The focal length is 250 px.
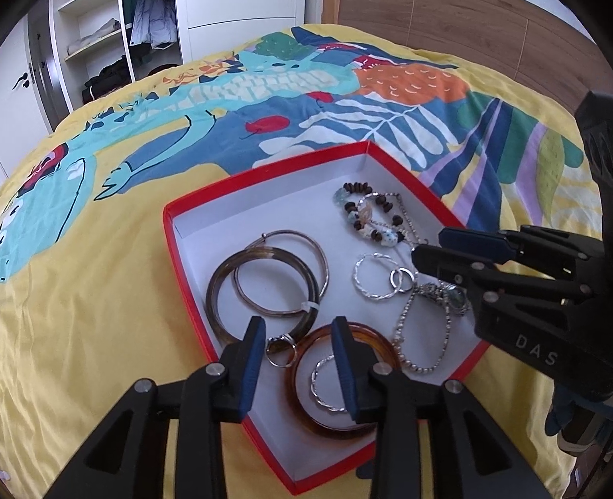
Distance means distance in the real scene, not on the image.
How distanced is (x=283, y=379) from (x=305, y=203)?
0.482ft

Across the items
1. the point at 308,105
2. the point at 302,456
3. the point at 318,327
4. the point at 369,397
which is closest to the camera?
the point at 369,397

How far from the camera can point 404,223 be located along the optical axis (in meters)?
0.212

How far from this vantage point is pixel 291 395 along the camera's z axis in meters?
0.125

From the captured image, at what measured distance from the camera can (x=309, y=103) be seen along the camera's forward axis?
1.158 ft

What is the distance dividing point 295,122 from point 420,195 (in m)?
0.210

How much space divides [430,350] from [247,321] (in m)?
0.132

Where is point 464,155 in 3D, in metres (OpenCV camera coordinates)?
(0.233, -0.139, 0.287)

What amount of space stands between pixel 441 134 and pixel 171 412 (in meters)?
0.433

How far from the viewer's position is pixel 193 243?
187 mm

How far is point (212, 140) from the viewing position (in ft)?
0.929

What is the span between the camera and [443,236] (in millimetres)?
154

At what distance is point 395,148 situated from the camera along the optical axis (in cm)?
28.5

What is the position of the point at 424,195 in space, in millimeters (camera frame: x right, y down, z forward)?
(106, -49, 198)

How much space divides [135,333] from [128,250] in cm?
8.1

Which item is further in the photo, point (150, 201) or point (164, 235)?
point (150, 201)

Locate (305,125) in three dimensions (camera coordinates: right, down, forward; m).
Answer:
(-0.001, -0.172, 0.309)

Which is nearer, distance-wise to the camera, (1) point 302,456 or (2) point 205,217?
(1) point 302,456

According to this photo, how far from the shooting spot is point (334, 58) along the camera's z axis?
51.0cm

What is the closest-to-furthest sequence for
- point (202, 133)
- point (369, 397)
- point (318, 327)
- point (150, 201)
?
point (369, 397)
point (318, 327)
point (150, 201)
point (202, 133)

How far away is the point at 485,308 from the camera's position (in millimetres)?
73

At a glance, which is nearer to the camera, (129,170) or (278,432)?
(278,432)

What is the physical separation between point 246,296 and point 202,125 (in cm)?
29.0
